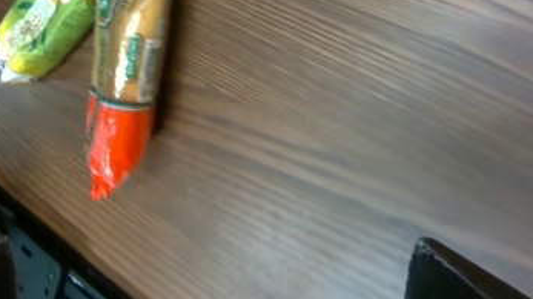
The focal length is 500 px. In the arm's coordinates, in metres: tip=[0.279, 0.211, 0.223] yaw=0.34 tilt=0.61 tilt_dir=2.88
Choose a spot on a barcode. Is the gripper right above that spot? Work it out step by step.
Barcode: at (154, 45)
Going straight down, the gripper lands at: (408, 109)
Error right in the picture ≈ -0.159 m
Error up in the picture ≈ 0.035 m
Picture right, in the arm's axes = (cos(yaw), sin(yaw)) = (cos(0.34), sin(0.34)) = (0.943, 0.333)
Picture up, in the arm's axes = (-sin(yaw), cos(yaw)) = (-0.333, 0.943)
Move = error right · picture right + error up · picture up = -0.159 · (0.943, 0.333) + 0.035 · (-0.333, 0.943) = (-0.162, -0.020) m
Goal = tip + move = (0.279, 0.211) + (-0.162, -0.020) = (0.117, 0.191) m
Length of the move = √((-0.162)² + (-0.020)²) = 0.163 m
Lined up (within 0.02 m)? 0.163 ≥ 0.02, so no
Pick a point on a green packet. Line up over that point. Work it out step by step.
Green packet: at (48, 20)
Going straight down, the gripper lands at: (408, 109)
Error right in the picture ≈ -0.276 m
Error up in the picture ≈ 0.054 m
Picture right, in the arm's axes = (cos(yaw), sin(yaw)) = (cos(0.34), sin(0.34)) = (0.943, 0.333)
Picture up, in the arm's axes = (-sin(yaw), cos(yaw)) = (-0.333, 0.943)
Move = error right · picture right + error up · picture up = -0.276 · (0.943, 0.333) + 0.054 · (-0.333, 0.943) = (-0.278, -0.041) m
Goal = tip + move = (0.279, 0.211) + (-0.278, -0.041) = (0.001, 0.170) m
Length of the move = √((-0.278)² + (-0.041)²) = 0.281 m
Lined up already (within 0.02 m)? 0.281 ≥ 0.02, so no
